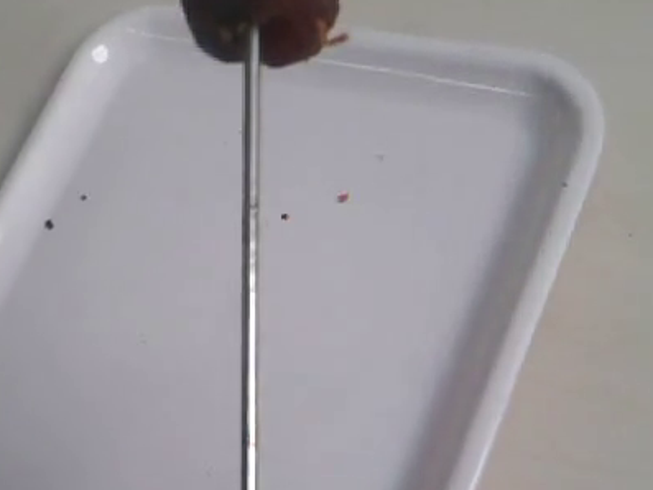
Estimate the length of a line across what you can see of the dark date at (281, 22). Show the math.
True span ≈ 2.0 cm
Edge pixels: (188, 22), (336, 22)
Apparent span = 336 − 188 = 148 px
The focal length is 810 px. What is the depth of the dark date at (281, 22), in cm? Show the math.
Distance = focal length × true span ÷ apparent span = 810 × 2.0 ÷ 148 = 10.9 cm
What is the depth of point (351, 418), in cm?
23.1
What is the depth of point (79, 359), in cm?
27.0
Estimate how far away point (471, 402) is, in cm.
22.0
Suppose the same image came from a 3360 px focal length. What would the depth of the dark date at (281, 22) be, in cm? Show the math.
Distance = focal length × true span ÷ apparent span = 3360 × 2.0 ÷ 148 = 45.4 cm
